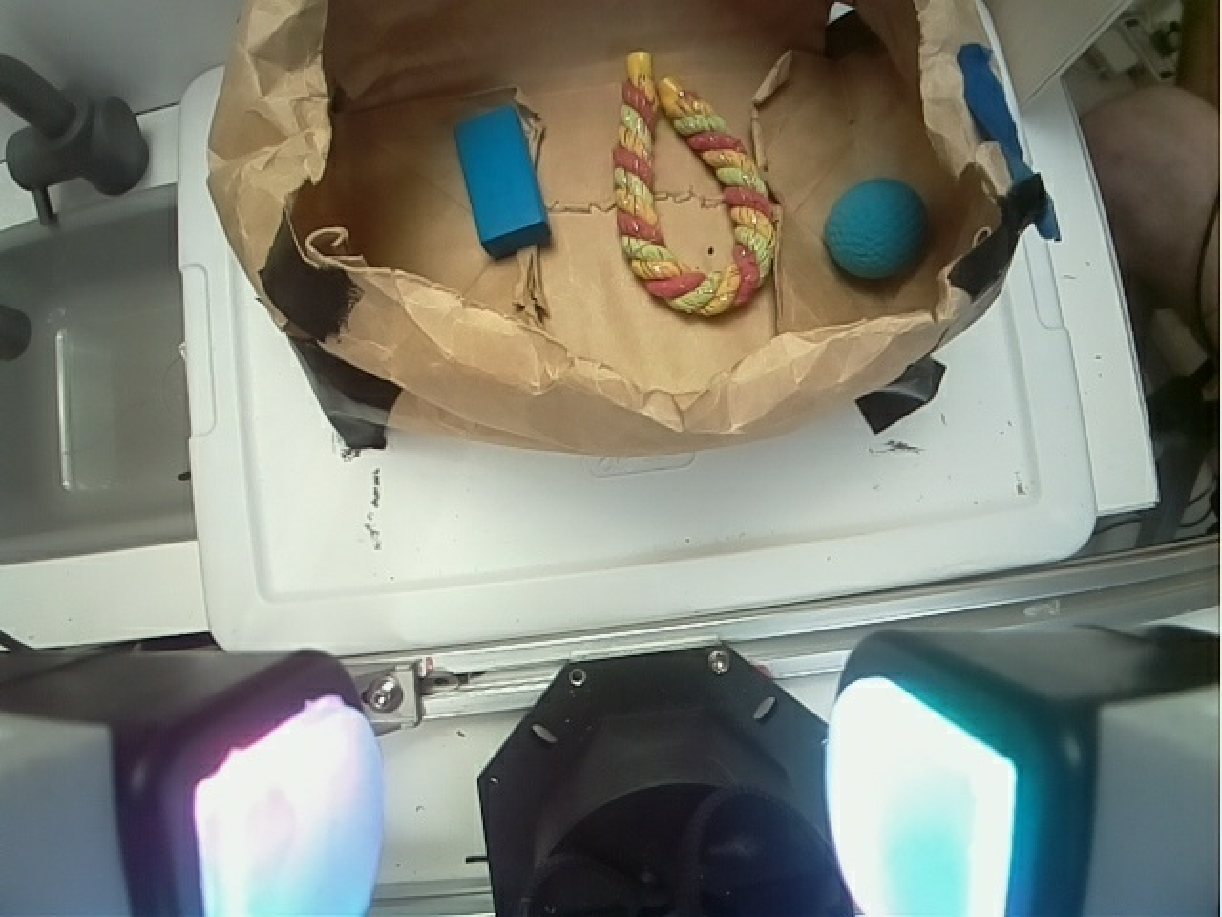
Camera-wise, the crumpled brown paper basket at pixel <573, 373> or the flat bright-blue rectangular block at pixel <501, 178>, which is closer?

crumpled brown paper basket

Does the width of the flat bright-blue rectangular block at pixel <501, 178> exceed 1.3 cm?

yes

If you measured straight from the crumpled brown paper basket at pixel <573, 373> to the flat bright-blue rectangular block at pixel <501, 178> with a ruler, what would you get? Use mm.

153

